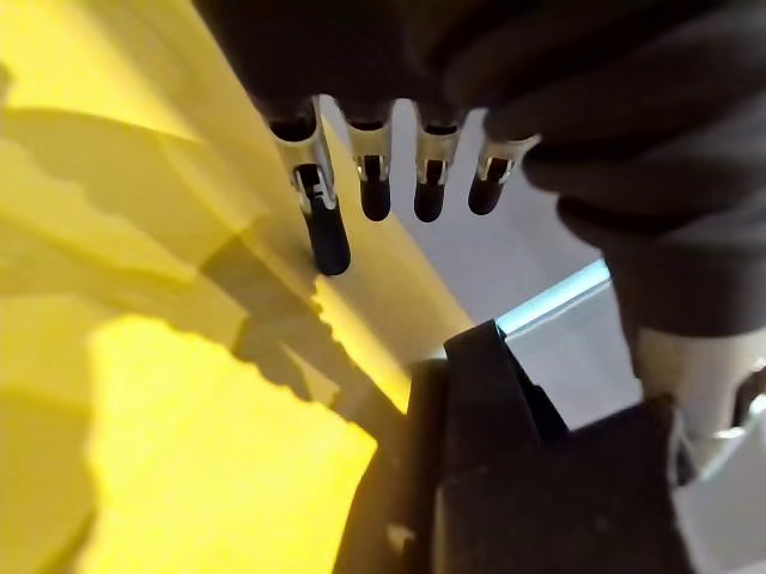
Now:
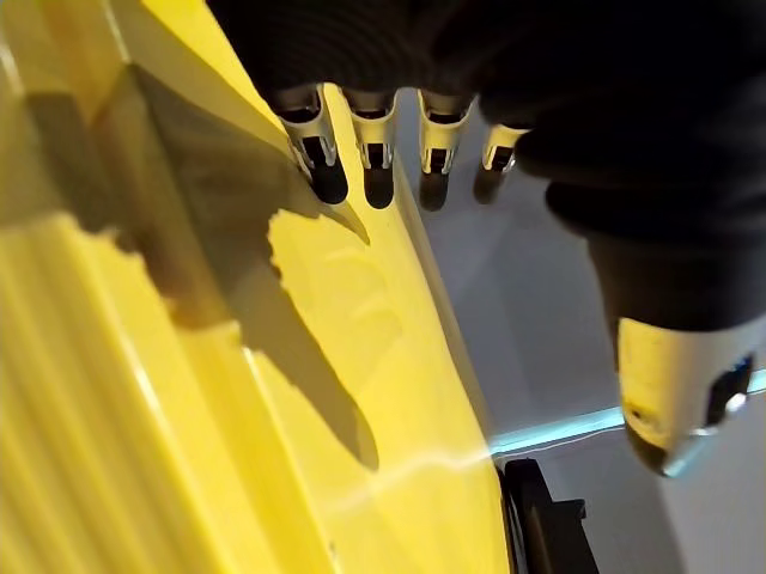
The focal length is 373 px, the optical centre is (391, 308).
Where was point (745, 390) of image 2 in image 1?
on the gripper
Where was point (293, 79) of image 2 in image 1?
on the gripper
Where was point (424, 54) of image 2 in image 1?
on the gripper
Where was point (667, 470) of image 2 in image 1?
on the gripper
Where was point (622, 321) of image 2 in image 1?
on the gripper
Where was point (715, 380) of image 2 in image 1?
on the gripper
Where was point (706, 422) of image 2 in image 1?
on the gripper
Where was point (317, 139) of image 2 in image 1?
on the gripper
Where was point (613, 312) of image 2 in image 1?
on the gripper
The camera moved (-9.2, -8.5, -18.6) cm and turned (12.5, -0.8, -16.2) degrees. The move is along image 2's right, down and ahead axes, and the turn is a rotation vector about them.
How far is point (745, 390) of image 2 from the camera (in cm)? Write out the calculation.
Same point in image 1: it moves with the camera, so can't triangulate
Estimated depth ≈ 7.7 cm
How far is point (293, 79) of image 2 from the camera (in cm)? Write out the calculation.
Same point in image 1: it moves with the camera, so can't triangulate
Estimated depth ≈ 7.6 cm
